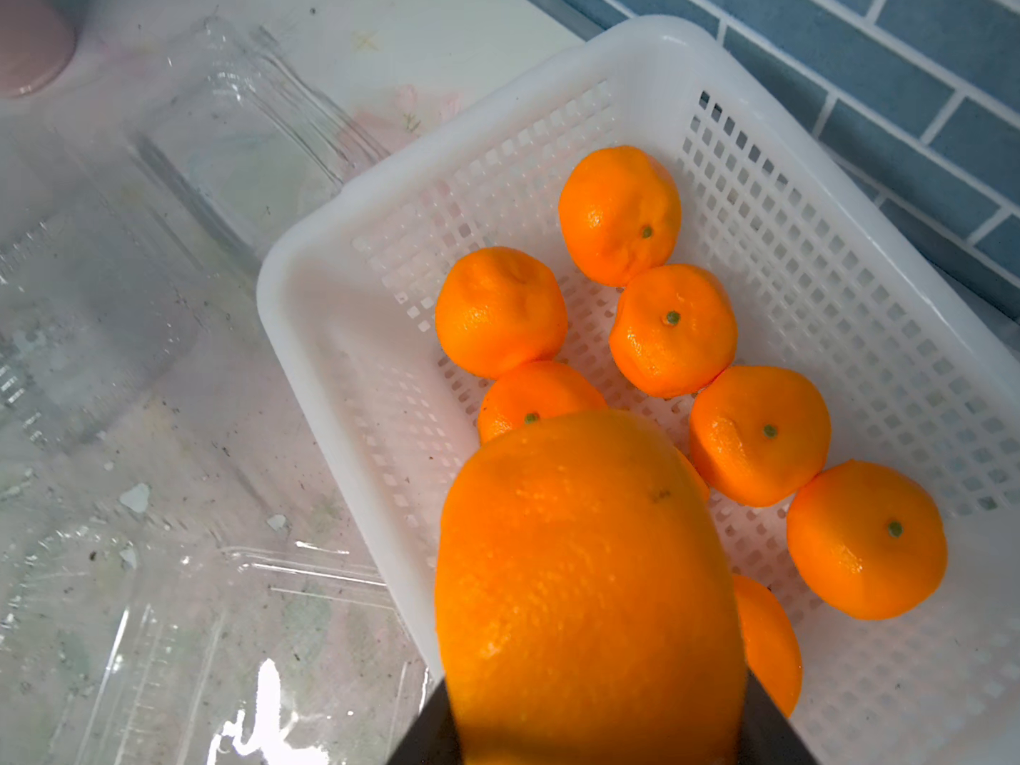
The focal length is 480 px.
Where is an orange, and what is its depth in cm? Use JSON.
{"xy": [585, 596], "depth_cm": 7.4}
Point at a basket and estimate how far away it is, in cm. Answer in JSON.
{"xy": [951, 698], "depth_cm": 21.5}
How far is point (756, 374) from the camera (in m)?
0.272
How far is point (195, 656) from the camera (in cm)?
30.2
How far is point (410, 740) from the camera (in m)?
0.069
